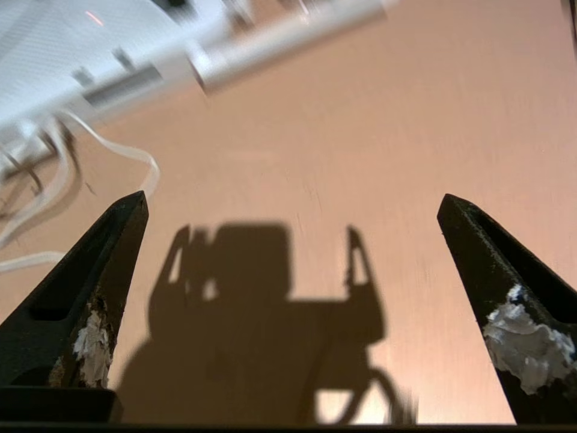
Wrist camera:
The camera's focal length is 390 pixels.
Tell me the distance between the camera and the surface at [68, 40]. [meters]

~0.276 m

The surface at [324, 104] — depth (meters)?

~0.270 m

Which one is farther, camera-wise: the surface at [280, 55] or the surface at [168, 338]?

the surface at [280, 55]

closer one? the surface at [381, 85] / the surface at [143, 283]

the surface at [143, 283]

Estimate depth: the surface at [95, 147]. [meters]

~0.271 m

Length of the straight line joining the surface at [381, 85] and the surface at [324, 104] (meters)?

~0.041 m

